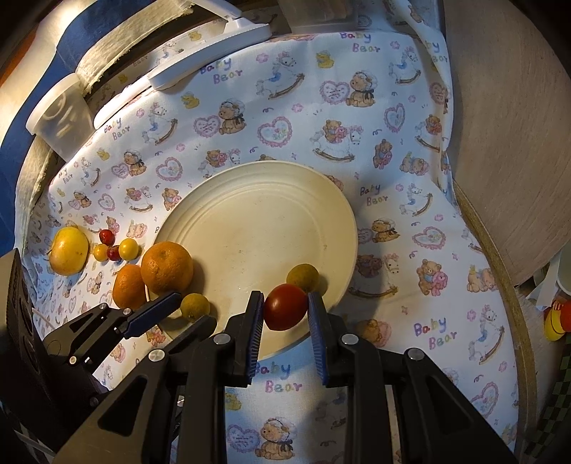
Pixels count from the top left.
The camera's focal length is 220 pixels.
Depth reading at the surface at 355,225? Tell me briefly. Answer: 154 mm from the camera.
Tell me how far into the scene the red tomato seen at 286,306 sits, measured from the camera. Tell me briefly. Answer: Around 113 mm.
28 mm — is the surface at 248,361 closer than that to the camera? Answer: No
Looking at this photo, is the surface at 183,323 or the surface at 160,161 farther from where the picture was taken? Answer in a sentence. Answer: It's the surface at 160,161.
